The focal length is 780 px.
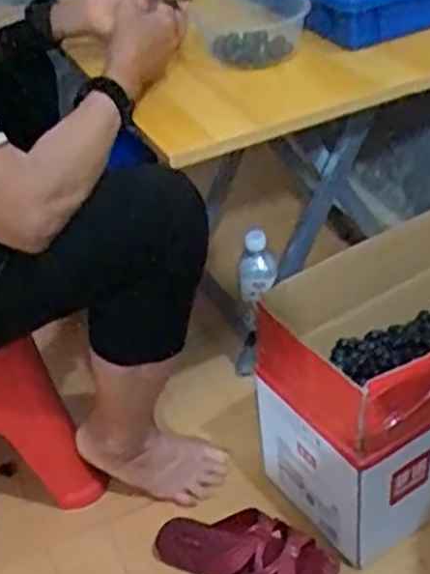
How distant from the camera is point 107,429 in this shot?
996mm

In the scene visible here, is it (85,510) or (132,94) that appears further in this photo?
(85,510)

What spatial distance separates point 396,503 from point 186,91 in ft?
1.917

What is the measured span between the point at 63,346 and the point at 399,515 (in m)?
0.683

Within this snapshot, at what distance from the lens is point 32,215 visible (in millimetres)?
721

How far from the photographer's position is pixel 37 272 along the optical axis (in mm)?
799

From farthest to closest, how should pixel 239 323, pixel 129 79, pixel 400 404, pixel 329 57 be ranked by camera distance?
pixel 239 323
pixel 329 57
pixel 129 79
pixel 400 404

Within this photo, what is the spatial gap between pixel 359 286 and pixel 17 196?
459mm

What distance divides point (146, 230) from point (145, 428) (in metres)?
0.316

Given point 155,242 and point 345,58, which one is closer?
point 155,242

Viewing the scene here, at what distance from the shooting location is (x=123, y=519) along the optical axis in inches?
42.09

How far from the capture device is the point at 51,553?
3.396ft

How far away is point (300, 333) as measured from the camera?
100.6cm

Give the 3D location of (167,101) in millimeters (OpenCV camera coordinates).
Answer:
(-59, -230, 993)

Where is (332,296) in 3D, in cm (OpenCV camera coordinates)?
(15.3, 1.2, 100.3)

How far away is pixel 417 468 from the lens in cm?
90.1

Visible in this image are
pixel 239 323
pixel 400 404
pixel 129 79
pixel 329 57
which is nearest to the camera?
pixel 400 404

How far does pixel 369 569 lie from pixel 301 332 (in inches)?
12.18

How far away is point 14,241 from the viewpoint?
29.49 inches

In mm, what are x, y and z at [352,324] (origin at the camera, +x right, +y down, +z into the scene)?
(187, 51, 1048)

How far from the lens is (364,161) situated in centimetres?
166.6

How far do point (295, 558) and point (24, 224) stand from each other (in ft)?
1.705

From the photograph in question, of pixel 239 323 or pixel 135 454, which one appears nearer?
pixel 135 454
